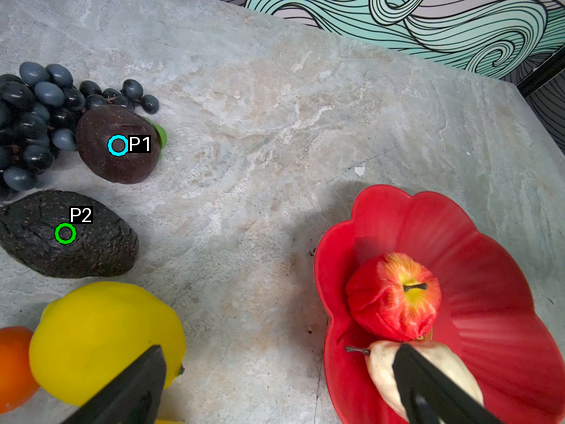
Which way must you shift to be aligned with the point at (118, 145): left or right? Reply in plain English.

Confirmed: left.

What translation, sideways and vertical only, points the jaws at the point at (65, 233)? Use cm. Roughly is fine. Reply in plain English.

The offset is 13 cm left and 1 cm up.

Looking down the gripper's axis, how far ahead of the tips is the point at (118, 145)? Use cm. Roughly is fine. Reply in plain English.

13 cm in the pointing direction.

